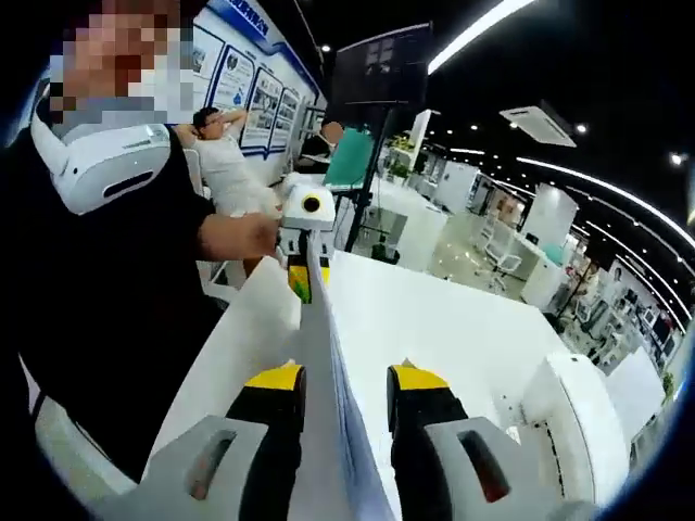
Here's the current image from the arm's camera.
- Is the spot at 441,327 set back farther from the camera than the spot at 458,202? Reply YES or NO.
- NO
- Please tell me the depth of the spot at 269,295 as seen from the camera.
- 0.46 metres
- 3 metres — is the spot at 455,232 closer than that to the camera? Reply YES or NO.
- NO
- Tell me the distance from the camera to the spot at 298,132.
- 4.22 metres
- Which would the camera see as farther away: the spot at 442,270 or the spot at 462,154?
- the spot at 462,154
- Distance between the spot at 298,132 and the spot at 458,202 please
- 3.67 metres
